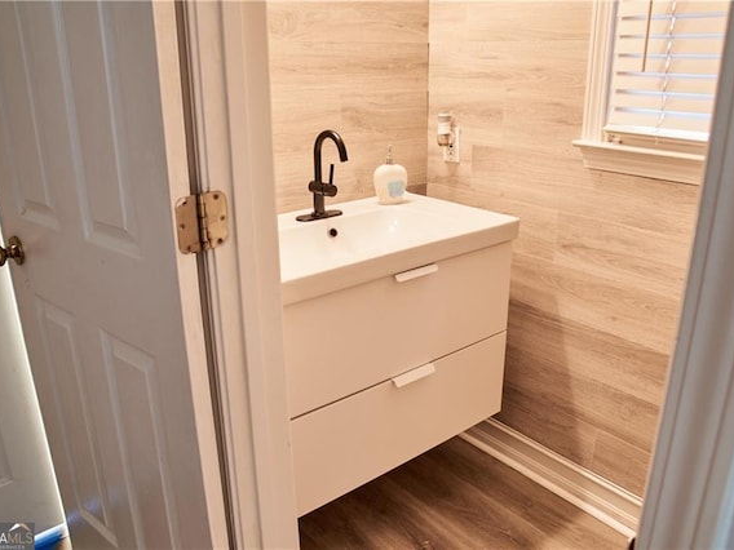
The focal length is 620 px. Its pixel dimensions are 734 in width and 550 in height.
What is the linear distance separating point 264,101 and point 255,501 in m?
0.71

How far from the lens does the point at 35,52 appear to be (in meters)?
1.07

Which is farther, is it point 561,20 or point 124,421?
point 561,20

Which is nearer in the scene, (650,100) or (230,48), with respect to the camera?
(230,48)

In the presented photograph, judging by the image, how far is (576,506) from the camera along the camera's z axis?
1.95 metres

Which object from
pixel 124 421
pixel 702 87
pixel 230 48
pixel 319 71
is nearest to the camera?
pixel 230 48

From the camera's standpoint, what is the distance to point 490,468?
7.01 feet

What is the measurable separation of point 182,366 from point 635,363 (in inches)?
50.8

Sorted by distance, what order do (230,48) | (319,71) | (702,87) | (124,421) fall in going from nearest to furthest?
(230,48) < (124,421) < (702,87) < (319,71)

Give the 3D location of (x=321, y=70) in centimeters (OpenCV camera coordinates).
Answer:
(-14, -61, 186)

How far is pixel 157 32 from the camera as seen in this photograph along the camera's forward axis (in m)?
0.83

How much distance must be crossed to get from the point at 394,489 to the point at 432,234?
885 mm

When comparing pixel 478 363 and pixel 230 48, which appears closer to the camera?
pixel 230 48

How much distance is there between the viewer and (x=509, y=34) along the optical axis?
1.85 metres

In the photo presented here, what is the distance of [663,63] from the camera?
61.0 inches

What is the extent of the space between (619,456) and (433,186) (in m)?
1.06

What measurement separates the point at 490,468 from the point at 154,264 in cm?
154

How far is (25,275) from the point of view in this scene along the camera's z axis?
1352 mm

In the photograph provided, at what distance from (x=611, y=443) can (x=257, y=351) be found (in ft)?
4.19

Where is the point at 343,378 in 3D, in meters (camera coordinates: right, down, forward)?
(-0.06, 0.25, 1.51)

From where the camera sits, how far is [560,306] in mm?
1909

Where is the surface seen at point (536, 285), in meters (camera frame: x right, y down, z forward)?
(0.54, 0.03, 1.97)

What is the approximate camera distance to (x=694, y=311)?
0.49m
